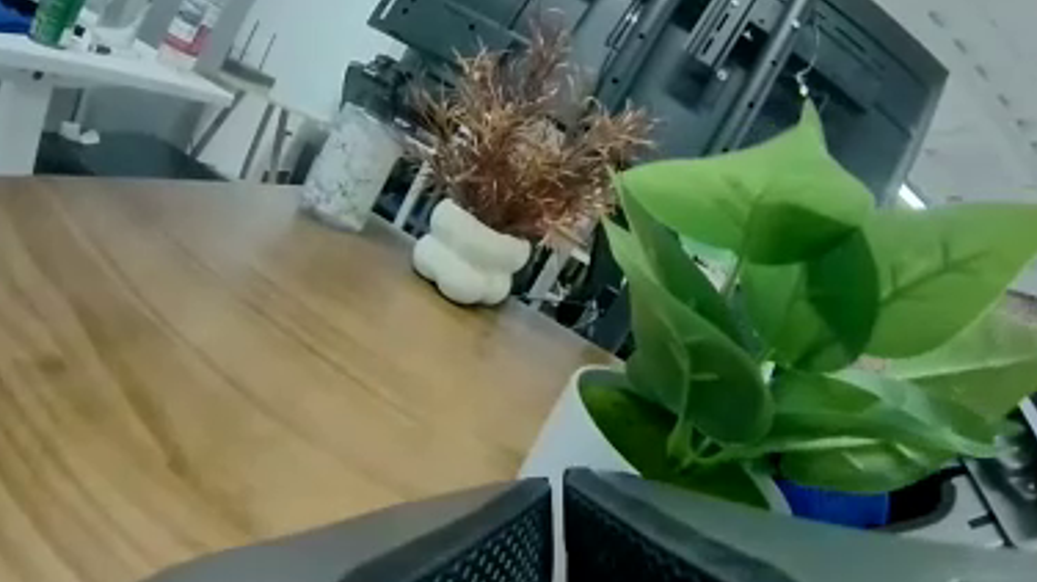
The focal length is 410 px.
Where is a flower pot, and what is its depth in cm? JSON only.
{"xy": [472, 260], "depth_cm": 39.5}
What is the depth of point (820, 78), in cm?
67.4
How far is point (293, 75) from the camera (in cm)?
187.7
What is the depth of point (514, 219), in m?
0.40
